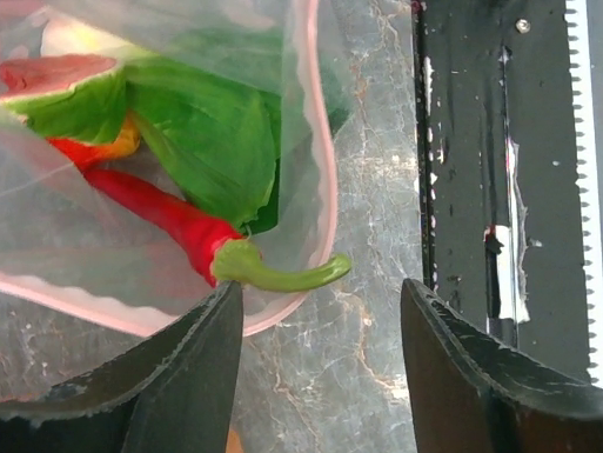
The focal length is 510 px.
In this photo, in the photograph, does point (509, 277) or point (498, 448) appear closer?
point (498, 448)

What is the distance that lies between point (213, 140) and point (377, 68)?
0.183 metres

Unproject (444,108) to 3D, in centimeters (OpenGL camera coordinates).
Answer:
(10.9, 8.9, -38.1)

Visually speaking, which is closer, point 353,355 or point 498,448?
point 498,448

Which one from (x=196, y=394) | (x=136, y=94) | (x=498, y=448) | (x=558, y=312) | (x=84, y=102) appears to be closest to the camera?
(x=498, y=448)

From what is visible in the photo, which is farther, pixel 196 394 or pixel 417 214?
pixel 417 214

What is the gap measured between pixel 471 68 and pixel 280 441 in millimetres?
314

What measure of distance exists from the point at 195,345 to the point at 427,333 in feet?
0.153

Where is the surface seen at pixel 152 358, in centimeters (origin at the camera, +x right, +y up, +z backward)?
(-2.6, -2.3, -9.0)

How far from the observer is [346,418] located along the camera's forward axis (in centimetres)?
36.9

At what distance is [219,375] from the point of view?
0.111 meters

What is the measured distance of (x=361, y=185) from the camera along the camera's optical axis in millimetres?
382

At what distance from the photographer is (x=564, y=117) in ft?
1.221

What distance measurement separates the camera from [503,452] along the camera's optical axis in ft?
0.194

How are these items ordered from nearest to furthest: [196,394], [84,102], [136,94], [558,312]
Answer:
[196,394] < [84,102] < [136,94] < [558,312]

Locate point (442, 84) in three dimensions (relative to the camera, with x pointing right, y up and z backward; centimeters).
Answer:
(10.8, 10.9, -38.3)

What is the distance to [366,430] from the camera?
0.368 metres

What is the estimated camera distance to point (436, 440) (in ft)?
0.313

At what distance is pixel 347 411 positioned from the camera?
0.370m

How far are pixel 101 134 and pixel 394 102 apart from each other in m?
0.216

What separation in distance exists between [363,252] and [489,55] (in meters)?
0.179

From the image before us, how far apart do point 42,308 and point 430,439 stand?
0.363 meters

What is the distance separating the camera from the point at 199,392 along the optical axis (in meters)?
0.093
